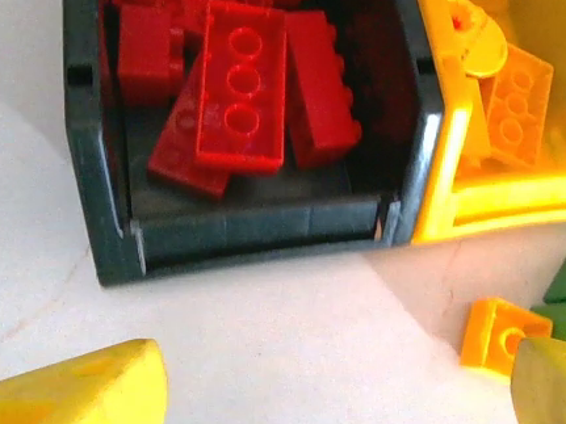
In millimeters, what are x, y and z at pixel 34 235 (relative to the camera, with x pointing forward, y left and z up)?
(213, 97, -9)

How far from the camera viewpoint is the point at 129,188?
0.221m

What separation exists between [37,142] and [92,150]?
8.3 centimetres

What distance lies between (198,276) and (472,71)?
6.09 inches

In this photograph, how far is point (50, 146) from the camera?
0.221m

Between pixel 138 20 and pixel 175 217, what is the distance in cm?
8.4

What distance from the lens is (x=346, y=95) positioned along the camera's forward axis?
0.220 meters

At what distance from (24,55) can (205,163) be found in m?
0.104

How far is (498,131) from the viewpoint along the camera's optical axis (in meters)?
0.242

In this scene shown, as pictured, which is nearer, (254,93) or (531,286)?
(254,93)

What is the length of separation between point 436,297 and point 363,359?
0.153ft

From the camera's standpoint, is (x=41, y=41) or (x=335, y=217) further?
(x=41, y=41)

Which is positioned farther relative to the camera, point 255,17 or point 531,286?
point 531,286

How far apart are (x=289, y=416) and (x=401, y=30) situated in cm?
15.9

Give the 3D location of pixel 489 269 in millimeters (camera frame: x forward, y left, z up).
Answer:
(252, -103, -29)

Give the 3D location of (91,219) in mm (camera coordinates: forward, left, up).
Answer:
(168, 60, -2)

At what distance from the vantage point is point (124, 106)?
0.737 ft

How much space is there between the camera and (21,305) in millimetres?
207

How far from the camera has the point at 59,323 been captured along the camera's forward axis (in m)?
0.208

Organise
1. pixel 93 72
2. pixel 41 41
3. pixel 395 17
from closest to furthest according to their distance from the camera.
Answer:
pixel 93 72, pixel 395 17, pixel 41 41

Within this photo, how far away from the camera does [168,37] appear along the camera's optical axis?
208 millimetres

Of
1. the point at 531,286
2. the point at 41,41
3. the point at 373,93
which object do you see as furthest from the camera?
the point at 531,286

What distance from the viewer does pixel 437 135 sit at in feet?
0.592
